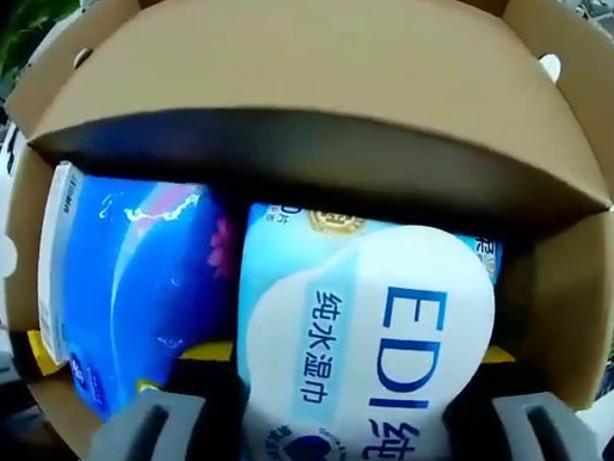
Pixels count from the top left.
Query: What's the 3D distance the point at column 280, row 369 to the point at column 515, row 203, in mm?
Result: My estimate is 87 mm.
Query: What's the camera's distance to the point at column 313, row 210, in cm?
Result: 8.5 cm.
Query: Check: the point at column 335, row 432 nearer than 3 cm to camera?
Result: No
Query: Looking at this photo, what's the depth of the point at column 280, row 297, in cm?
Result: About 7.5 cm from the camera.
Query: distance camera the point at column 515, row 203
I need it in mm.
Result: Close to 55 mm.
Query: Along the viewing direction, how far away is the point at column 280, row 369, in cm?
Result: About 7.0 cm from the camera.
